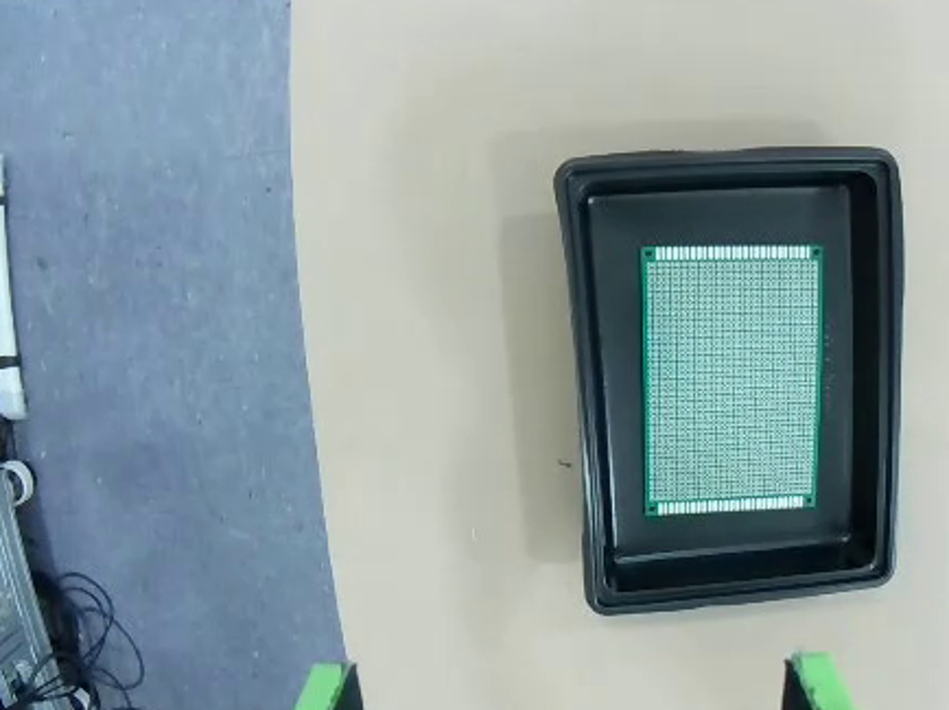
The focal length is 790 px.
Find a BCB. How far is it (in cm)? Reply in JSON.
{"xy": [731, 383], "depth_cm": 33.8}
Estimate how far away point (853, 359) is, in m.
0.332
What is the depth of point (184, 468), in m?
1.266
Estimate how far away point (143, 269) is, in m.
1.173
